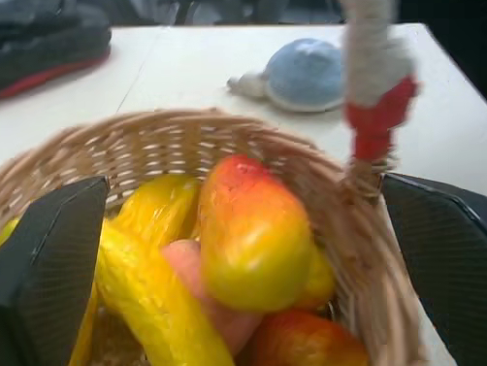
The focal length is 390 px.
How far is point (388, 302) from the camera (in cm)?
13.4
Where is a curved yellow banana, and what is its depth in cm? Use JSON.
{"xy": [159, 298], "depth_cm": 14.7}
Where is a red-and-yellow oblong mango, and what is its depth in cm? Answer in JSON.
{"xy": [254, 231], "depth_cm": 15.2}
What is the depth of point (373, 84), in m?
0.12
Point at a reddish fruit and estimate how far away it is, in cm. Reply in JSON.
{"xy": [303, 356], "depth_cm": 14.9}
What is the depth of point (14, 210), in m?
0.22
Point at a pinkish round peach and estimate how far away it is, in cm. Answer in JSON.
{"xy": [201, 289], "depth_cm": 16.0}
